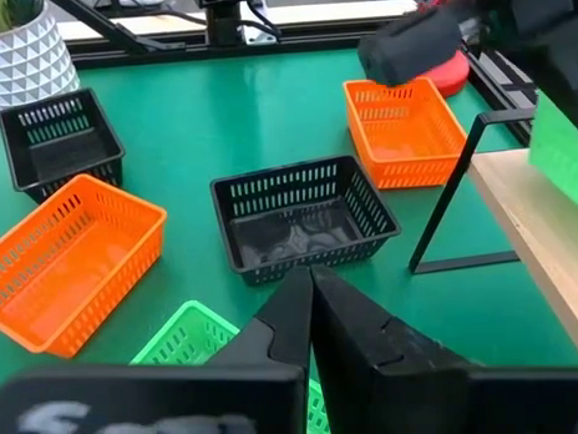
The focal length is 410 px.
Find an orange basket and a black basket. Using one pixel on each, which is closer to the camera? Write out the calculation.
Orange basket: pixel (49, 279), depth ~ 37.6 cm
Black basket: pixel (304, 215), depth ~ 42.8 cm
Compare the depths: 37.6 < 42.8
Answer: orange basket
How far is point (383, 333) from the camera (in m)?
0.07
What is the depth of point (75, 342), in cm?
32.0
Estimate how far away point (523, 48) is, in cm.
17.6
